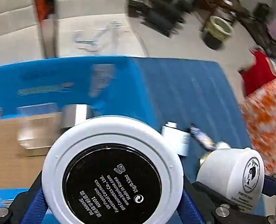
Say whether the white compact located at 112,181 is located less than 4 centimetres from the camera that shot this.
No.

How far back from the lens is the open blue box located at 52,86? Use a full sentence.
The distance from the camera to the open blue box located at 52,86 is 32.2 centimetres.

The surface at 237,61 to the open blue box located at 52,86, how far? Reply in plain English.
Straight-line distance, the surface at 237,61 to the open blue box located at 52,86: 195.5 centimetres.

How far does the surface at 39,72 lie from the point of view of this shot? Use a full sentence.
From the lens, the surface at 39,72 is about 29.4 centimetres away.

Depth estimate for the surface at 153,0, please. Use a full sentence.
The z-distance from the camera to the surface at 153,0 is 156.1 centimetres.

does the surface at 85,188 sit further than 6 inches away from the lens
No.

